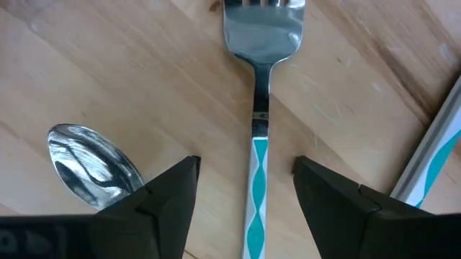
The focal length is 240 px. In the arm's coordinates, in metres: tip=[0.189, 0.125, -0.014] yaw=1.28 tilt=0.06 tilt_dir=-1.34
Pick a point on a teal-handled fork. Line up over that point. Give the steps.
Teal-handled fork: pixel (259, 144)
Where the gripper would land: (252, 169)
Error right in the image ~ 0.002 m
Error up in the image ~ 0.015 m
Image right, in the arm's axes = (cos(yaw), sin(yaw)) = (cos(1.28), sin(1.28)) = (0.287, 0.958)
Image up, in the arm's axes = (-sin(yaw), cos(yaw)) = (-0.958, 0.287)
Move = error right * image right + error up * image up = 0.002 * (0.287, 0.958) + 0.015 * (-0.958, 0.287) = (-0.014, 0.006) m
New position = tip + move = (0.189, 0.125) + (-0.014, 0.006) = (0.175, 0.131) m
Distance to move = sqrt((-0.014)**2 + 0.006**2) = 0.015 m
Already lined up (within 0.02 m)? 0.015 < 0.02, so yes
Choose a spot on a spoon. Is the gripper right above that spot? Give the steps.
Spoon: pixel (90, 162)
Where the gripper would land: (252, 169)
Error right in the image ~ -0.075 m
Error up in the image ~ 0.003 m
Image right, in the arm's axes = (cos(yaw), sin(yaw)) = (cos(1.28), sin(1.28)) = (0.287, 0.958)
Image up, in the arm's axes = (-sin(yaw), cos(yaw)) = (-0.958, 0.287)
Move = error right * image right + error up * image up = -0.075 * (0.287, 0.958) + 0.003 * (-0.958, 0.287) = (-0.024, -0.071) m
New position = tip + move = (0.189, 0.125) + (-0.024, -0.071) = (0.165, 0.054) m
Distance to move = sqrt((-0.024)**2 + (-0.071)**2) = 0.075 m
Lined up (within 0.02 m)? 0.075 >= 0.02, so no
